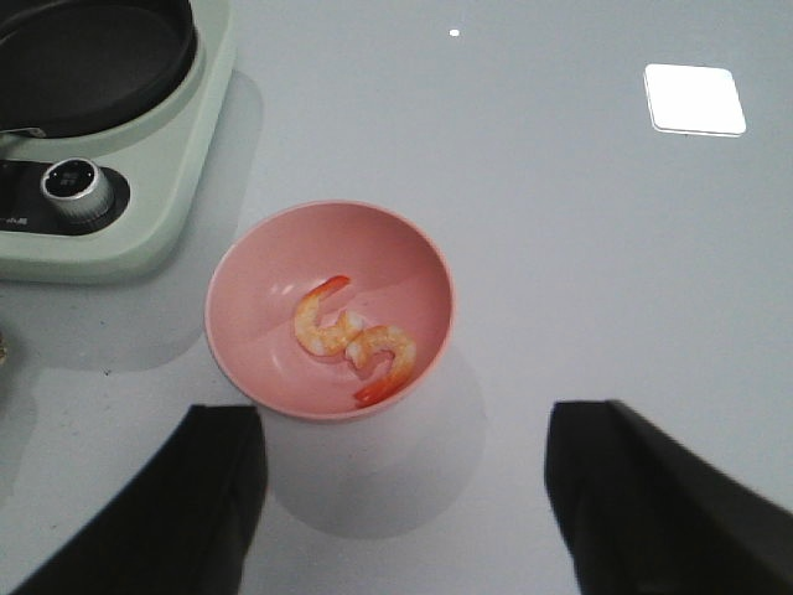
Find the true width of the pink bowl.
A) 0.133 m
B) 0.082 m
=> A) 0.133 m
